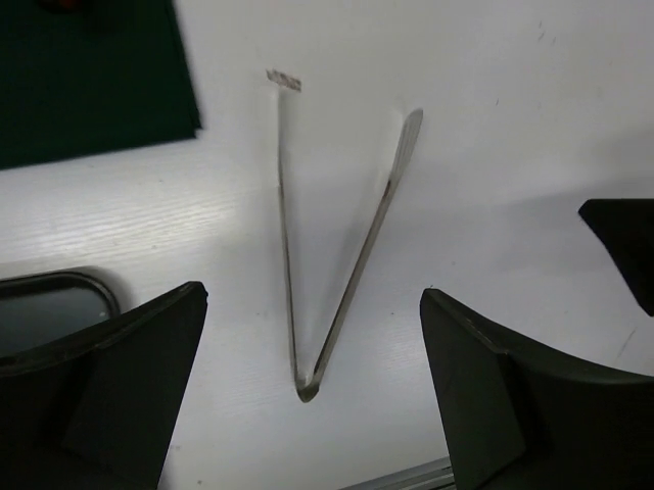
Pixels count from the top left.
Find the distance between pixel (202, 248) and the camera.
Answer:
34.3 centimeters
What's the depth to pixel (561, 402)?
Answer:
6.0 centimeters
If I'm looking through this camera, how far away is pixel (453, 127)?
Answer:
37.8 centimeters
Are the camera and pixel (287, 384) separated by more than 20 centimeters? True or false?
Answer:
true
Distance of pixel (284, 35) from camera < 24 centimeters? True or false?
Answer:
false
